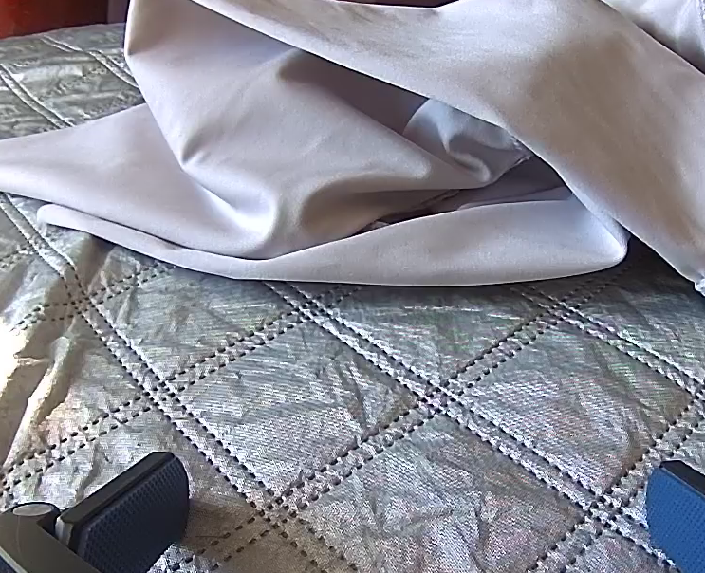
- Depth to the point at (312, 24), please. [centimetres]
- 19.5 cm
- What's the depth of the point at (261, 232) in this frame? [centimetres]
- 18.9 cm
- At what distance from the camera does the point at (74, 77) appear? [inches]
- 13.6 in
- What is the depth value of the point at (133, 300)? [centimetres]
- 19.5 cm
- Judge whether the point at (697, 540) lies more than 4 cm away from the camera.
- yes
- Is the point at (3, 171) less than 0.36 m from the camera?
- yes
